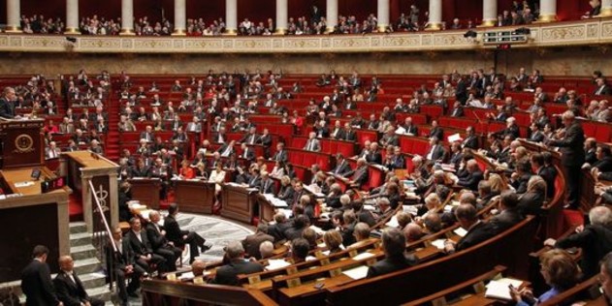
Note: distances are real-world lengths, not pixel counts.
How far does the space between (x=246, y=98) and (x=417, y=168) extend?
11.7 meters

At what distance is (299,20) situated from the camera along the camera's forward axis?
94.0 ft

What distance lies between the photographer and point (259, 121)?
19844mm

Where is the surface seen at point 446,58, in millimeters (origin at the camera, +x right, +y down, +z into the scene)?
(5172, -3478, 23766)

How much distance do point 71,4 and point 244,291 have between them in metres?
25.3

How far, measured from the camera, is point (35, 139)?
1062 centimetres

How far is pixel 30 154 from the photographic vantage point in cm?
1059

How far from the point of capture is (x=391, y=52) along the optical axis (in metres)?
25.0

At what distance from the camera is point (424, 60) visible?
24.4 metres

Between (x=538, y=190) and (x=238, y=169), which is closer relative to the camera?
(x=538, y=190)

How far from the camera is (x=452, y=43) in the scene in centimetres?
2261

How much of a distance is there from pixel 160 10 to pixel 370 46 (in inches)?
486

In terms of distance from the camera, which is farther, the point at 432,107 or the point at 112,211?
the point at 432,107

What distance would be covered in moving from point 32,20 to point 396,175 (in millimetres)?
21077

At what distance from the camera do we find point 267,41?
89.6ft

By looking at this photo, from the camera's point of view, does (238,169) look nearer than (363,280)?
No

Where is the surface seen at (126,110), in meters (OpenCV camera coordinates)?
(-5.58, -1.31, 20.09)

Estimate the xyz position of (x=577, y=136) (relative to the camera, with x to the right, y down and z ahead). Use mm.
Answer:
(3743, -234, 8906)

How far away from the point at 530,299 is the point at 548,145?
653cm

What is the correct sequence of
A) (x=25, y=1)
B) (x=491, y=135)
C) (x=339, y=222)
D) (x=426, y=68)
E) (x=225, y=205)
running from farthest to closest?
(x=25, y=1) → (x=426, y=68) → (x=225, y=205) → (x=491, y=135) → (x=339, y=222)

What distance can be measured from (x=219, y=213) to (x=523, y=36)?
10.9 metres

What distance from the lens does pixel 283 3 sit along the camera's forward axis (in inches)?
1101

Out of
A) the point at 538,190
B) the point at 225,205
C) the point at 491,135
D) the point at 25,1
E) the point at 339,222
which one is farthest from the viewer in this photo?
the point at 25,1
